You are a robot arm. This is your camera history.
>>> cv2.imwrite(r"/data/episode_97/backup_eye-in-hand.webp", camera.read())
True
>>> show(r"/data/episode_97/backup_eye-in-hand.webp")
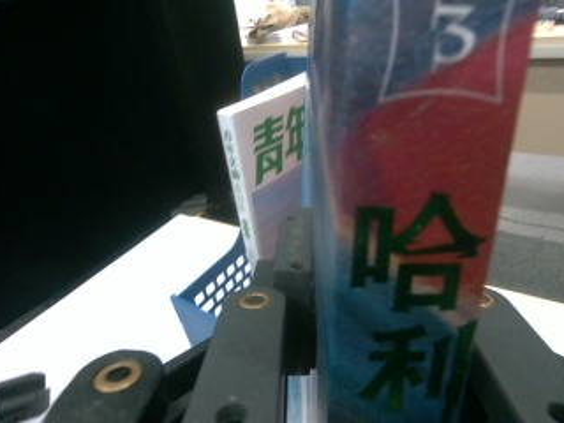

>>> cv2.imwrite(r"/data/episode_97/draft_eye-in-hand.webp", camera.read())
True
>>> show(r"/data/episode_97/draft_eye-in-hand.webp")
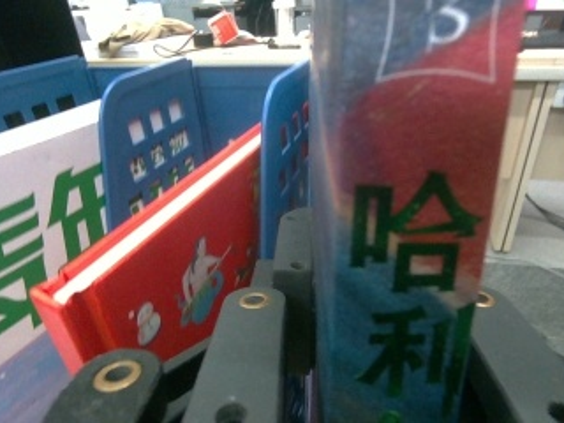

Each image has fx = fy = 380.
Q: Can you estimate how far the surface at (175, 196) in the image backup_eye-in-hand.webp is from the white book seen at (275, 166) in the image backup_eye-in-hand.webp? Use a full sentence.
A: The distance of the white book seen at (275, 166) in the image backup_eye-in-hand.webp from the surface at (175, 196) in the image backup_eye-in-hand.webp is about 4.7 feet.
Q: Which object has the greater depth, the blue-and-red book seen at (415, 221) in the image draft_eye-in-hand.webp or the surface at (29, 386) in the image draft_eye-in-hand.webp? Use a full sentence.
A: Comparing the surface at (29, 386) in the image draft_eye-in-hand.webp and the blue-and-red book seen at (415, 221) in the image draft_eye-in-hand.webp, the more distant object is the surface at (29, 386) in the image draft_eye-in-hand.webp.
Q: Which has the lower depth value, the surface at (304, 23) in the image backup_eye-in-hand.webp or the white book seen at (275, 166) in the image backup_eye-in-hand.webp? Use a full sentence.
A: In the comparison between the surface at (304, 23) in the image backup_eye-in-hand.webp and the white book seen at (275, 166) in the image backup_eye-in-hand.webp, the closer to the camera is the white book seen at (275, 166) in the image backup_eye-in-hand.webp.
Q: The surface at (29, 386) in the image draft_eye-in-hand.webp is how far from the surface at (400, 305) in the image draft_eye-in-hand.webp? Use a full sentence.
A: The surface at (400, 305) in the image draft_eye-in-hand.webp and the surface at (29, 386) in the image draft_eye-in-hand.webp are 0.6 feet apart.
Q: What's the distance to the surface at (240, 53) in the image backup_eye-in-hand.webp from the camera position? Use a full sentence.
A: The image puts the surface at (240, 53) in the image backup_eye-in-hand.webp at a depth of 4.7 feet.
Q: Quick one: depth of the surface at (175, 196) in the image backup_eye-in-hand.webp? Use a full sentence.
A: Relative to the camera, the surface at (175, 196) in the image backup_eye-in-hand.webp sits at a depth of 5.7 feet.
